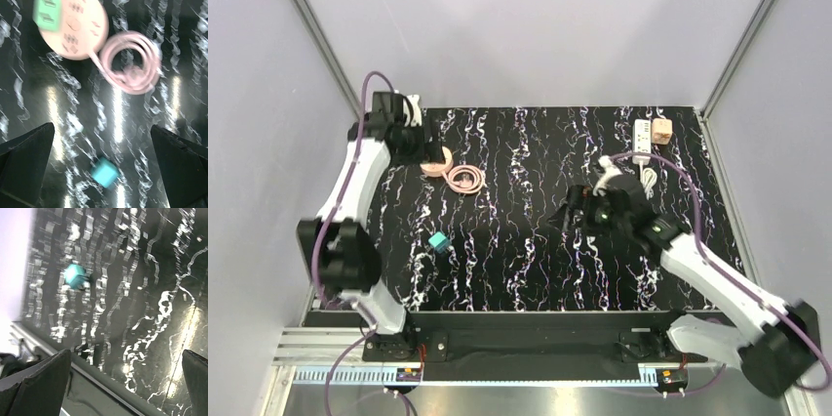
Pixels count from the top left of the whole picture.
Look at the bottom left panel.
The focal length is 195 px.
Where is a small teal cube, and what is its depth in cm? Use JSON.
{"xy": [74, 274], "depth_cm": 44.2}
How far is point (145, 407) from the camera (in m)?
0.37
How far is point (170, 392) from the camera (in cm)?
32.8
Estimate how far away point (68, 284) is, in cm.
45.9
